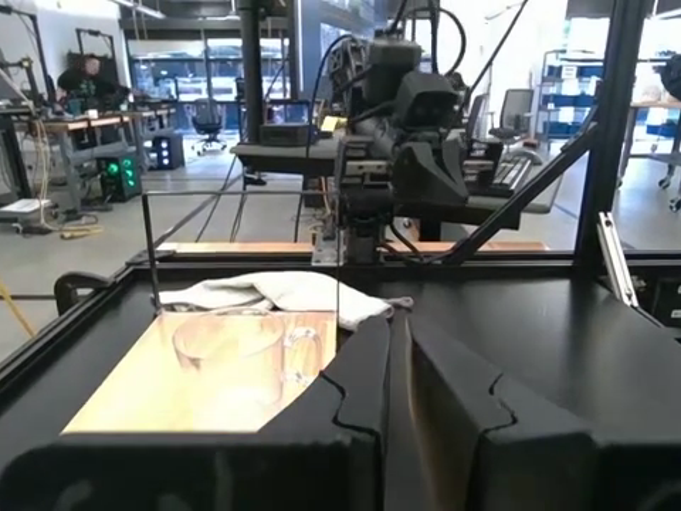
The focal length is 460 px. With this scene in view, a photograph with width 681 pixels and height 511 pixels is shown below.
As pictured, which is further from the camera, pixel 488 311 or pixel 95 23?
pixel 95 23

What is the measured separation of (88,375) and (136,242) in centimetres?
340.9

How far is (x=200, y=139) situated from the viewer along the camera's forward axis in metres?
5.366

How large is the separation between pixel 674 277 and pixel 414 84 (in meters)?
0.580

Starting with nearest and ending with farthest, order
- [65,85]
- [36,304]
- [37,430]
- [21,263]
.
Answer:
1. [37,430]
2. [36,304]
3. [21,263]
4. [65,85]

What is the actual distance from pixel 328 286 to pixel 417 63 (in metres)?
0.315

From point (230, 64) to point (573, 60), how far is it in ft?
11.673

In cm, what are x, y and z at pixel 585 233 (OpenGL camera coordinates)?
(38.4, 3.4, -70.5)

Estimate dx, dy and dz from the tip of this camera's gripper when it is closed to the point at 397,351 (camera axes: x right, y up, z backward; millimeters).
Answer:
(51, -88, -407)

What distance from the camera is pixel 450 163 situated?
44.0cm

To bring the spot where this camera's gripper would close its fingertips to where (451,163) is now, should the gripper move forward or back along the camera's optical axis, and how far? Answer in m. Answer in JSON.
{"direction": "forward", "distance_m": 0.331}

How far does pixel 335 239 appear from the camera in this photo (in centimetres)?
82.7

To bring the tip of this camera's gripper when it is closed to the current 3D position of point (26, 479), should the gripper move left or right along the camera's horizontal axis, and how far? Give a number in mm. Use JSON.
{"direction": "left", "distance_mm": 39}

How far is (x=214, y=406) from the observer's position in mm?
364

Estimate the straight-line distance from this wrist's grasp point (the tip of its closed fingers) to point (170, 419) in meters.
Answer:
0.298

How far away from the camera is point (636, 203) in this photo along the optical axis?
3912mm

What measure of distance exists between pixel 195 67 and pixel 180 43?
27.7cm

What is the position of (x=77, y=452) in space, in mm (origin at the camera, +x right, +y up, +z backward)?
(-20, -15, -36)

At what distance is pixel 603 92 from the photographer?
637 millimetres

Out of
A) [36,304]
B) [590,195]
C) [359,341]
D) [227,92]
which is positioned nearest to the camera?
[359,341]

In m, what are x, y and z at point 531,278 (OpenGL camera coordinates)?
(0.299, -0.037, -0.706)

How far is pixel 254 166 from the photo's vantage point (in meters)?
1.246

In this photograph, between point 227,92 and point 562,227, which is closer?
point 562,227

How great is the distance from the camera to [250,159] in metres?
1.217

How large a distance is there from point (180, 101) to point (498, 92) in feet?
11.134

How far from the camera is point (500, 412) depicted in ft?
0.201

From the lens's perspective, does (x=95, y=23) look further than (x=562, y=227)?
Yes
